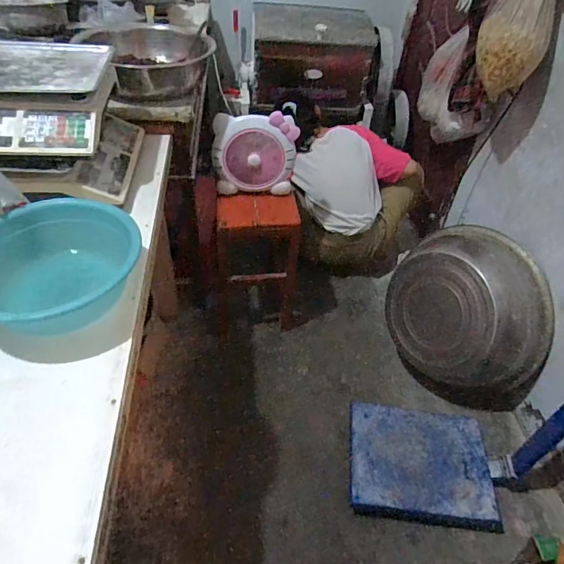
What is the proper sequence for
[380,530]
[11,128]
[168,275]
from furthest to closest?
1. [168,275]
2. [380,530]
3. [11,128]

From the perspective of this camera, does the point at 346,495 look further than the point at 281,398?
No

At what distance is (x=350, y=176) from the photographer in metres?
1.718

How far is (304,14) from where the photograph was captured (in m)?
1.741

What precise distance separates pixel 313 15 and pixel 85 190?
1.327 metres

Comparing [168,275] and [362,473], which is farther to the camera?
[168,275]

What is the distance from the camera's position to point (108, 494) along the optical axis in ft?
1.934

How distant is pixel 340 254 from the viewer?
69.96 inches

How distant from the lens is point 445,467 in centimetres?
130.5

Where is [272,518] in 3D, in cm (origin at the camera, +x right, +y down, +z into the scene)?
(-2.3, 64.8, 127.7)

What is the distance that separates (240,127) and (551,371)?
120.3 centimetres

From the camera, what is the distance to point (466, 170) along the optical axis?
169.9 cm

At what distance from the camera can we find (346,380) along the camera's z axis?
5.227 ft

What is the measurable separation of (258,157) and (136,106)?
0.382 metres

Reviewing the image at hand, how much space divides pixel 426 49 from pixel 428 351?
4.506 ft

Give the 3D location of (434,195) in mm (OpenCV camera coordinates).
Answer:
(684, -389, 1956)

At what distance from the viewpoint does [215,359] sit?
1606mm

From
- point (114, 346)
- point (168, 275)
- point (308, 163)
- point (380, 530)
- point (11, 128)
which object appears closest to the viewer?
point (114, 346)

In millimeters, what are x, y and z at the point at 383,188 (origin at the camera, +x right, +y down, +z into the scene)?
(417, -384, 1794)

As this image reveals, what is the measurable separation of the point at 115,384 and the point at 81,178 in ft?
1.468

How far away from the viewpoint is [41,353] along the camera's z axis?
725 mm

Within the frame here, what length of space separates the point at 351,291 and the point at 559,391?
2.600 feet
